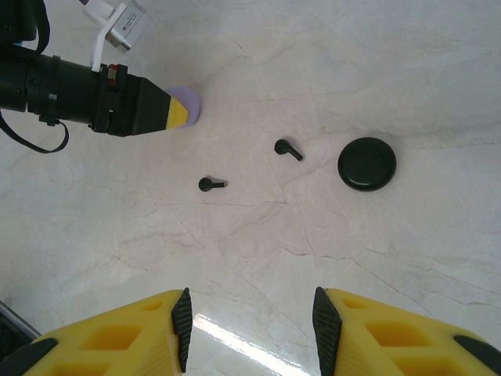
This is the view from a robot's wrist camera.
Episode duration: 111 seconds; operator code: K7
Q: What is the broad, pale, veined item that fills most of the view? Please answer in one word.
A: Surface
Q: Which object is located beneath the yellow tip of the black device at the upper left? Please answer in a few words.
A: A round purple object
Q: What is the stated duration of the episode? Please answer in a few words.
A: 111 seconds
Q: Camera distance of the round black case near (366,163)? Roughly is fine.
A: I'd say 27 centimetres.
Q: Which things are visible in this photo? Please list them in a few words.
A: Two earbuds, round black case, purple object, black device with yellow tip, yellow-and-black gripper fingers
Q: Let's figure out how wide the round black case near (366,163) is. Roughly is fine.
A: About 5 centimetres across.
